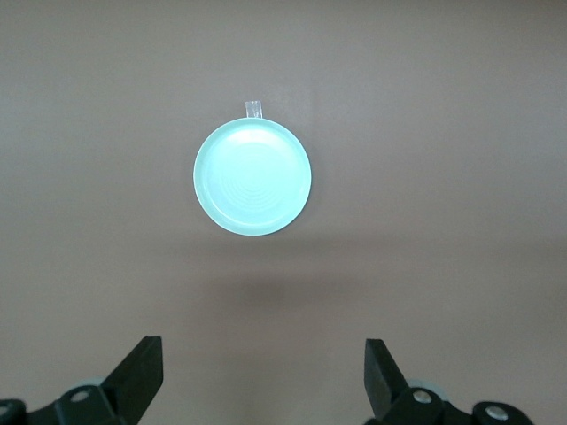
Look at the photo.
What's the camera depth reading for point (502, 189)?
roughly 55.4 centimeters
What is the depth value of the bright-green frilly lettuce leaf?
I can't tell, because I don't see any bright-green frilly lettuce leaf.
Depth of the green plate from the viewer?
roughly 54.2 centimeters
